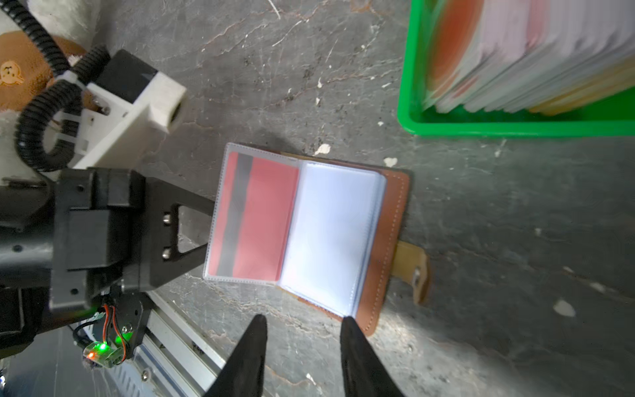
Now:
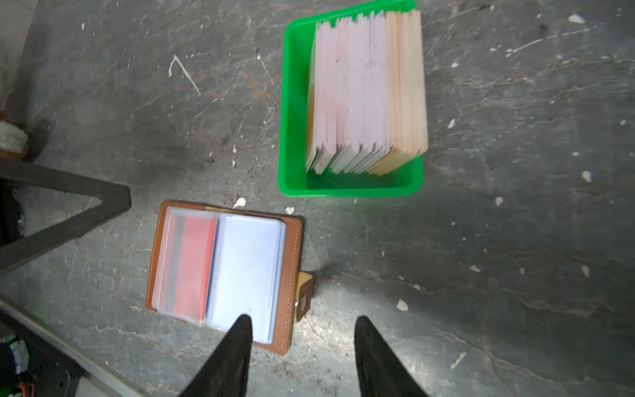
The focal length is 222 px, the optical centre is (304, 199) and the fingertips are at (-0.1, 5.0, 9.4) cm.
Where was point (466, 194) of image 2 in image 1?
out of view
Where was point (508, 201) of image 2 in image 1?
out of view
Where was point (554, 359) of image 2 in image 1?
out of view
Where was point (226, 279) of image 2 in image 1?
[303, 238]
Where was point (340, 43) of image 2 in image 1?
out of view
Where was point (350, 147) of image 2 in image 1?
[552, 45]
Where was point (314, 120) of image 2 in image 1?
[481, 11]
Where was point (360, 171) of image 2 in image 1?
[517, 108]
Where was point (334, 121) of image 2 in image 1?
[525, 6]
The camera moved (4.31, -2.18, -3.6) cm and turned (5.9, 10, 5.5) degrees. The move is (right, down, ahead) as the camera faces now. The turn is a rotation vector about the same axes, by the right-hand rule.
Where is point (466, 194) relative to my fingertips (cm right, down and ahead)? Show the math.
Match in image 1: out of view, so can't triangulate
Estimated depth ~ 16.2 cm
Right of the camera = (x - centre x) * depth / focal length = (466 - 304) * 16.2 / 222 = 11.8 cm
Down from the camera = (y - centre y) * depth / focal length = (194 - 199) * 16.2 / 222 = -0.4 cm
Offset = (right, down, depth) - fingertips = (11.8, -0.4, 16.2) - (-0.1, 5.0, 9.4) = (11.9, -5.4, 6.8) cm
Between the fingers? no
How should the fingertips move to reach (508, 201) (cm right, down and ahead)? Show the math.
Match in image 1: out of view, so can't triangulate
Estimated depth ~ 15.5 cm
Right of the camera = (x - centre x) * depth / focal length = (508 - 304) * 15.5 / 222 = 14.2 cm
Down from the camera = (y - centre y) * depth / focal length = (201 - 199) * 15.5 / 222 = 0.1 cm
Offset = (right, down, depth) - fingertips = (14.2, 0.1, 15.5) - (-0.1, 5.0, 9.4) = (14.3, -4.9, 6.1) cm
Between the fingers? no
